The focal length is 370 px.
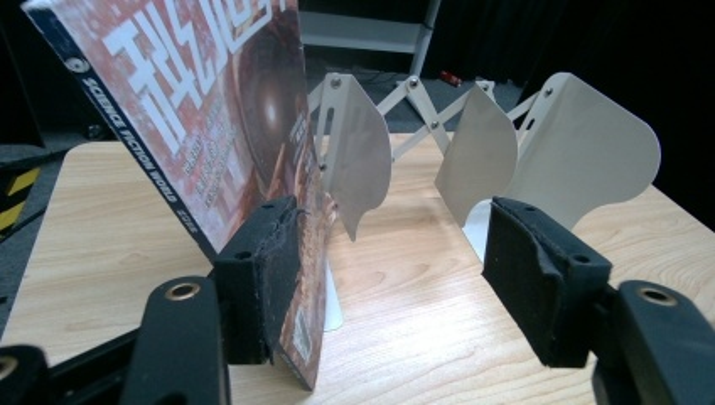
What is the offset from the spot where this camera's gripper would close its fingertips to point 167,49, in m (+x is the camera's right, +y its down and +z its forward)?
(-0.078, -0.062, 0.017)

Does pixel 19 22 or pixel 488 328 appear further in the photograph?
pixel 19 22

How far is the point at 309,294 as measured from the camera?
283mm

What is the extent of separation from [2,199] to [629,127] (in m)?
1.470

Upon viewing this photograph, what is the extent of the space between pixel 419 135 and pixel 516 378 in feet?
0.798

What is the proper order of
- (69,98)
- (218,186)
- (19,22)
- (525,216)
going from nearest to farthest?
1. (525,216)
2. (218,186)
3. (19,22)
4. (69,98)

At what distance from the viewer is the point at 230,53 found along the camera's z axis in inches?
7.22

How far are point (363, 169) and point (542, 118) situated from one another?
23.2 centimetres

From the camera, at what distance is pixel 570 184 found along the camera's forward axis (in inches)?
14.92

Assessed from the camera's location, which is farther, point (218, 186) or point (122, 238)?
point (122, 238)

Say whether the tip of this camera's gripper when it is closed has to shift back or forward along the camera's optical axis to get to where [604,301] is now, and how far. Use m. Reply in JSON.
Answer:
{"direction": "back", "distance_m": 0.045}

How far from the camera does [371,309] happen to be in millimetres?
326

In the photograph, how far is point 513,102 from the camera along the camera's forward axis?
7.766ft

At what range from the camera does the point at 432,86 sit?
230.6cm

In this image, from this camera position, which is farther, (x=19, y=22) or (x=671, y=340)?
(x=19, y=22)

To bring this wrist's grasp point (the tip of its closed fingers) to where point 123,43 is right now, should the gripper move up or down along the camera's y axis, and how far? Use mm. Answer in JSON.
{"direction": "up", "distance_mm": 55}

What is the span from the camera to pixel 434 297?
0.348 meters

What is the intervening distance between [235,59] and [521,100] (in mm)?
1602

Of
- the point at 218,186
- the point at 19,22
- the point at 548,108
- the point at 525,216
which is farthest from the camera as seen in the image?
the point at 19,22

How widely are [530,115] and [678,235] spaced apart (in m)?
0.302

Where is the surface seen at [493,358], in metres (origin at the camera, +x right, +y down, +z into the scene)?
(0.117, 0.134, 0.314)

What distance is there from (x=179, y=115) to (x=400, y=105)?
2.039 m

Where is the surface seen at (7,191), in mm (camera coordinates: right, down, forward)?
(-1042, -34, 1082)

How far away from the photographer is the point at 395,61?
2.310 meters

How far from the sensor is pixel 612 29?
123.1cm

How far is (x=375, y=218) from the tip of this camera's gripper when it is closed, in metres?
0.296

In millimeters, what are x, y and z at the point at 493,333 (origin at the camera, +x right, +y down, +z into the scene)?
(123, 118, 332)
